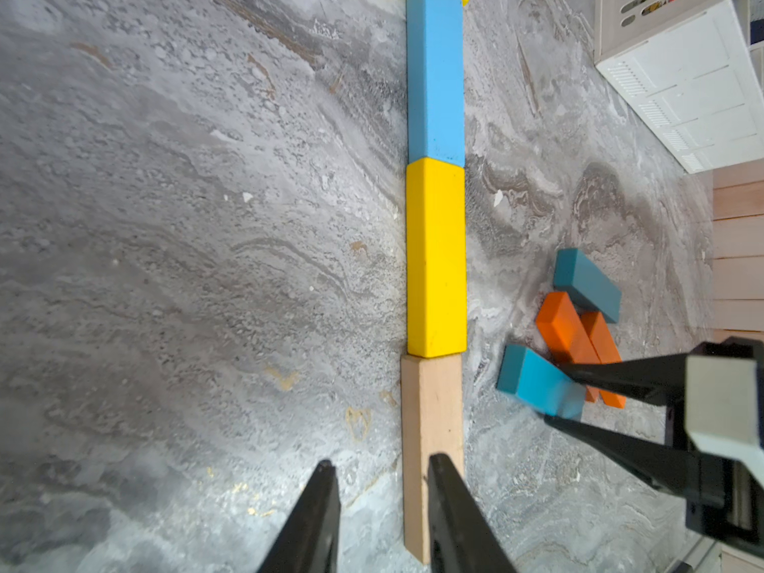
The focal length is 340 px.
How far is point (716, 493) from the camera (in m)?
0.171
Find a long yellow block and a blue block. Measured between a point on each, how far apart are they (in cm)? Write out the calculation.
Long yellow block: pixel (434, 178), depth: about 16.3 cm
Blue block: pixel (434, 6), depth: about 16.6 cm
Gap across the image: about 8.0 cm
Depth gap = 16.6 - 16.3 = 0.3 cm
Total distance = sqrt(gap across the image^2 + depth gap^2) = sqrt(8.0^2 + 0.3^2) = 8.0 cm
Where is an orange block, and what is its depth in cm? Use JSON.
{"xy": [559, 322], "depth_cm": 23.7}
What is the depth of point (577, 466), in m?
0.271
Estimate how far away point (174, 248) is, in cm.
11.2
